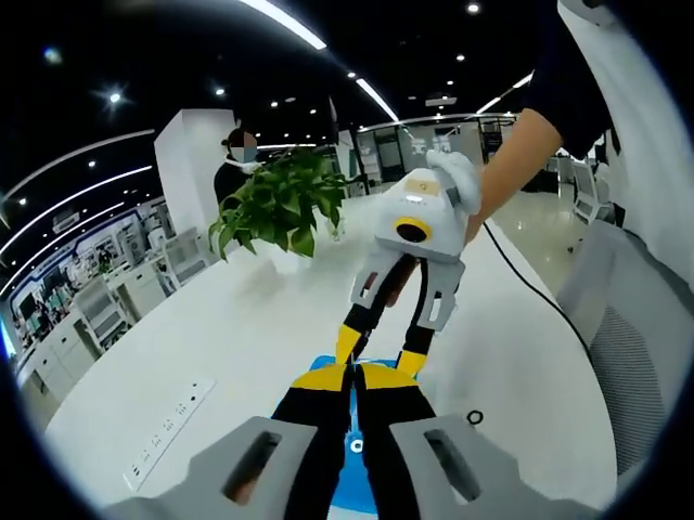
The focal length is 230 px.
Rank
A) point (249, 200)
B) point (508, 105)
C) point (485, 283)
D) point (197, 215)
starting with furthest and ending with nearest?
point (508, 105) > point (197, 215) > point (249, 200) > point (485, 283)

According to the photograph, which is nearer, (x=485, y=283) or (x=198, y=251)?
(x=485, y=283)

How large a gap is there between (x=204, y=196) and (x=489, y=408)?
11.001 ft

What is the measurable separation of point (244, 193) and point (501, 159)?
0.58 metres

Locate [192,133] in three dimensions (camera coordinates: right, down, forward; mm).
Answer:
(-2208, -1760, 2238)

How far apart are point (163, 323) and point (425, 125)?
6.27 metres

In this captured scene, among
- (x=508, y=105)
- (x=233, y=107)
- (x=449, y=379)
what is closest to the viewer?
(x=449, y=379)

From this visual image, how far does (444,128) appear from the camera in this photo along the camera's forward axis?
4.84 meters

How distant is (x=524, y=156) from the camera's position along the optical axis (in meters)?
0.18

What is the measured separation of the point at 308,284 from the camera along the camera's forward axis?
568 mm

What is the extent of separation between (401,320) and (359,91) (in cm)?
490.9

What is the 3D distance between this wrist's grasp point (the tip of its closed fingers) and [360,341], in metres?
0.07

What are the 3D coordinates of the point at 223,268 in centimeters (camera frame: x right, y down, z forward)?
(-54.4, 3.3, 86.8)

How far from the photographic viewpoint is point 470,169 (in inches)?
5.54

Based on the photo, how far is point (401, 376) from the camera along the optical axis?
90mm

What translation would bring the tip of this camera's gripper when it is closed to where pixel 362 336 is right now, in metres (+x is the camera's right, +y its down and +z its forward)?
(0.006, 0.006, 0.071)

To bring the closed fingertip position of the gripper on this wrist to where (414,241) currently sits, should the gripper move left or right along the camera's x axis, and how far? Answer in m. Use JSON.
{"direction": "right", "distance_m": 0.043}

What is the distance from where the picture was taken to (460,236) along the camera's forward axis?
6.19 inches

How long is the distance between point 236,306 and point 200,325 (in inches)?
4.59

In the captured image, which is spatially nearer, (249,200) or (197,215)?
(249,200)

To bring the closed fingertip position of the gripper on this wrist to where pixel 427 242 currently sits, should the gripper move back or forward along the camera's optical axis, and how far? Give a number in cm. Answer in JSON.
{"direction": "forward", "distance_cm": 4.8}

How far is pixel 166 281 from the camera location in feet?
6.29

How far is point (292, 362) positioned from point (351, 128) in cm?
609.2

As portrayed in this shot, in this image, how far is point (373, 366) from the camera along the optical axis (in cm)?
10.4

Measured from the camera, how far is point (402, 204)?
0.486 feet

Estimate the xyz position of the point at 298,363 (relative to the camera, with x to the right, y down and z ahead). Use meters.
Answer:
(-0.082, 0.159, 0.322)

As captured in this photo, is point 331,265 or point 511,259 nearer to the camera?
point 511,259
